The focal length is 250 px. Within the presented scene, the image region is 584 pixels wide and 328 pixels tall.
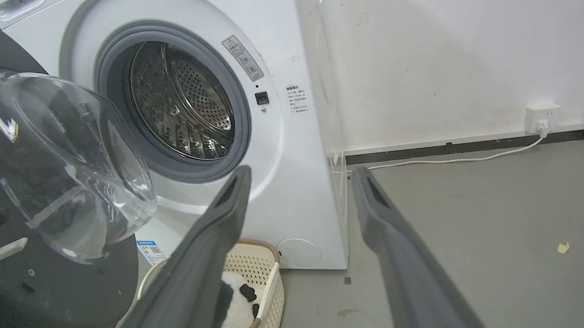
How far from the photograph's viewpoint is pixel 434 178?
88.9 centimetres

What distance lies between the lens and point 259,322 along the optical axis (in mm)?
443

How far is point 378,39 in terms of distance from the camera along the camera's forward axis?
81.9cm

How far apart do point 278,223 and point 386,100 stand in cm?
62.2

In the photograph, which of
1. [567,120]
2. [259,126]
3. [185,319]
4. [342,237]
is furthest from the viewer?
[567,120]

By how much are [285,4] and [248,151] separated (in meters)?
0.274

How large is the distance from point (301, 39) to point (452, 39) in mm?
671

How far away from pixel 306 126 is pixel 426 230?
0.508 m

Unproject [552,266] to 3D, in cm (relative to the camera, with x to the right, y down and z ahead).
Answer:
(58.1, 23.1, 53.6)

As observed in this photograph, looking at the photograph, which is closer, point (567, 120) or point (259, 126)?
point (259, 126)

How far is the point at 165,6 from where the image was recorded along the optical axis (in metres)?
0.409

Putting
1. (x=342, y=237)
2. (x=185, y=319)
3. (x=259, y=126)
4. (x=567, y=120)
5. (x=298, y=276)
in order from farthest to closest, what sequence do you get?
(x=567, y=120) → (x=298, y=276) → (x=342, y=237) → (x=259, y=126) → (x=185, y=319)

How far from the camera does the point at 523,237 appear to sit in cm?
61.5

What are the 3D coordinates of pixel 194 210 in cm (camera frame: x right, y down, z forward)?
(-24.1, 11.5, 62.7)

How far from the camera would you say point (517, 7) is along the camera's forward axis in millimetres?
704

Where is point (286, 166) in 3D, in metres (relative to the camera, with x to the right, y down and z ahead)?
(-0.012, 0.005, 0.500)

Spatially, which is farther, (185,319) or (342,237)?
(342,237)

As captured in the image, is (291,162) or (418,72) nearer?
(291,162)

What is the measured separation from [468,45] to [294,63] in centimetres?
71.2

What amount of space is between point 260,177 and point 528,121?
96.0 centimetres

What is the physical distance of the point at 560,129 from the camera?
83.9 cm

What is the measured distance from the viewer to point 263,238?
62.2 centimetres

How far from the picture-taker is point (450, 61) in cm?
81.4
